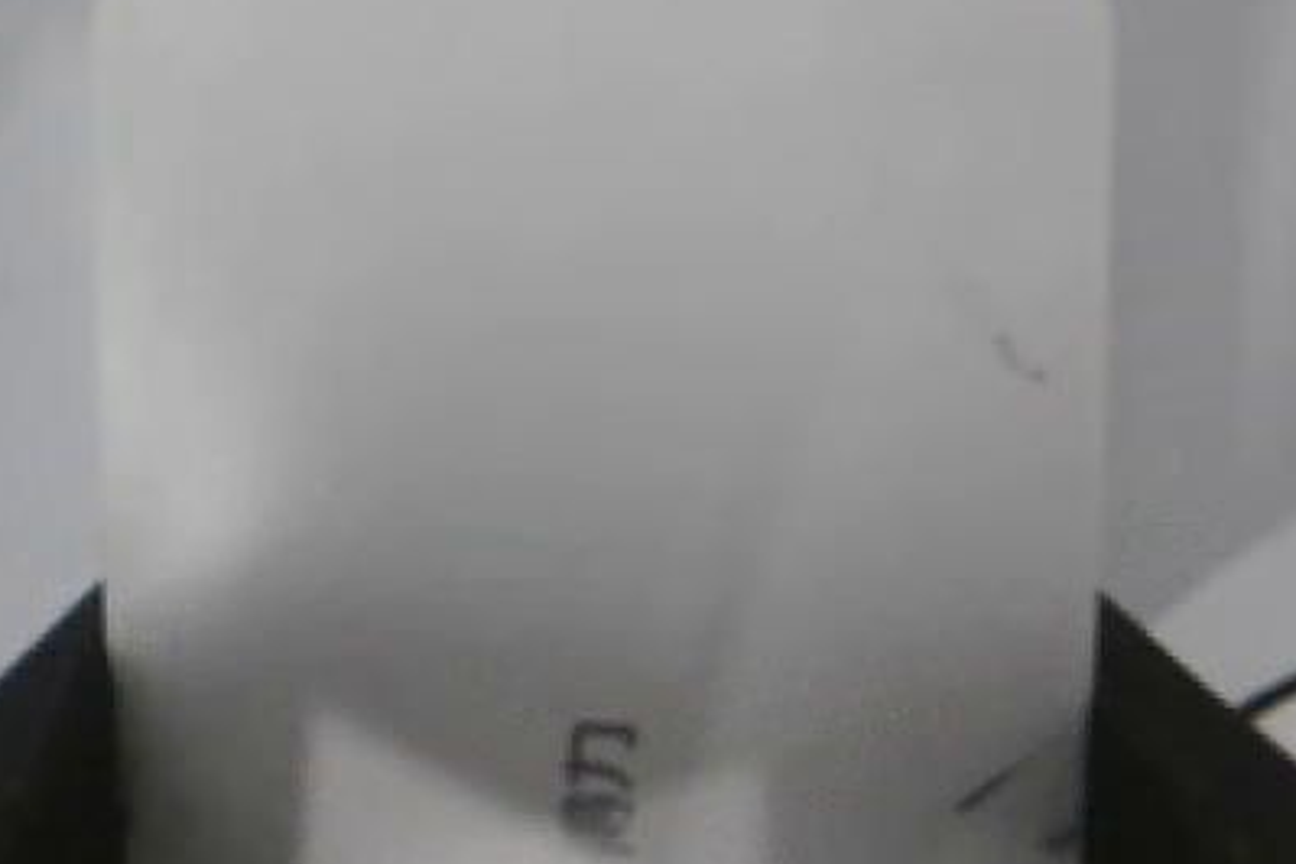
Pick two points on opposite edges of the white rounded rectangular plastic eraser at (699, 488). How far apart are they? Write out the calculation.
Real size ≈ 6.0 cm
Endpoints: (108, 488), (1099, 488)
Apparent size = 1099 - 108 = 991 px
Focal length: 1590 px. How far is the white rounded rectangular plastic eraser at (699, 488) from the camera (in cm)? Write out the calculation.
Depth = focal length * real size / apparent size = 1590 * 6.0 / 991 = 9.6 cm
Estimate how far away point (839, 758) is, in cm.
9.8
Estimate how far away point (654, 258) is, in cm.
9.5
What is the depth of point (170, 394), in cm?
9.7
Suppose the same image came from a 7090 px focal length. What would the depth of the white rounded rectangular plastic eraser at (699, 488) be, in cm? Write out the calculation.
Depth = focal length * real size / apparent size = 7090 * 6.0 / 991 = 42.9 cm
